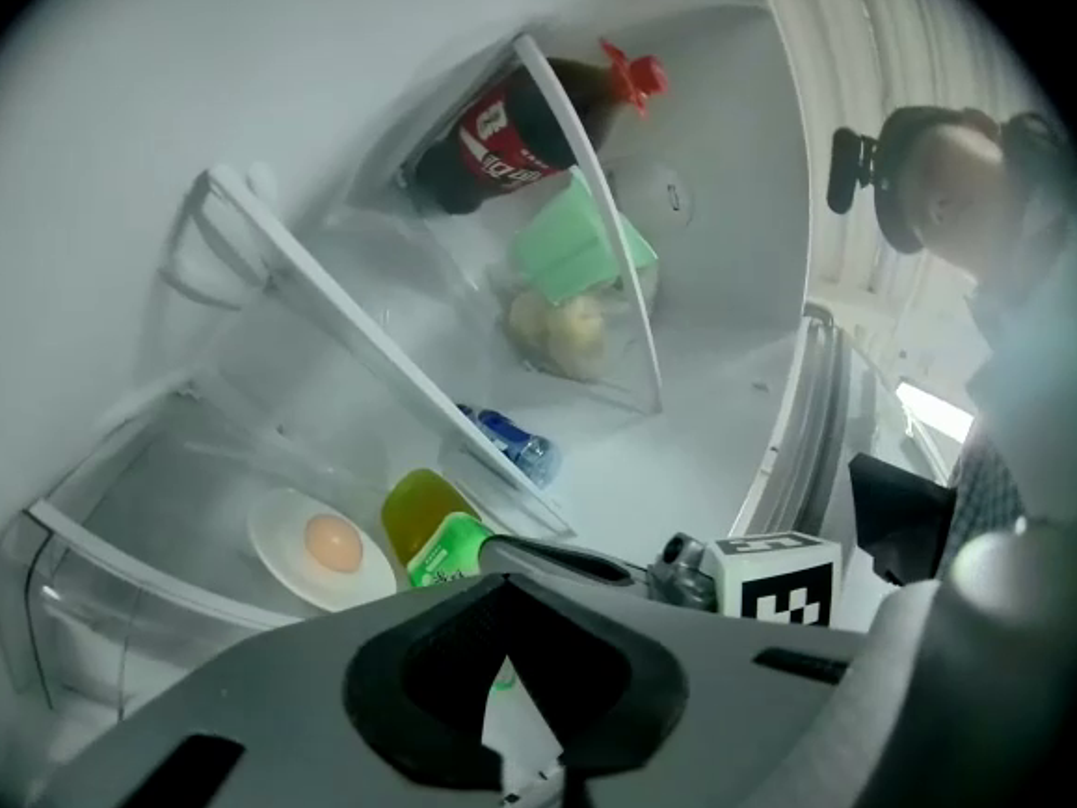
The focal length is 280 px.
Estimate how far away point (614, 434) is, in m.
0.372
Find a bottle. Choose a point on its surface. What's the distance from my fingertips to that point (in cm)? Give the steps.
Where the fingertips would meet: pixel (525, 568), depth ≈ 11.0 cm
Bottle: pixel (531, 453), depth ≈ 35.2 cm
Ahead = object depth - fingertip depth = 35.2 - 11.0 = 24.2 cm
Right of the fingertips ≈ 2.3 cm
Down from the fingertips ≈ -3.6 cm
Total distance = √(ahead² + right² + down²) = √(24.2² + 2.3² + (-3.6)²) = 24.6 cm
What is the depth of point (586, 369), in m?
0.416
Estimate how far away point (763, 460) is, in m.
0.255
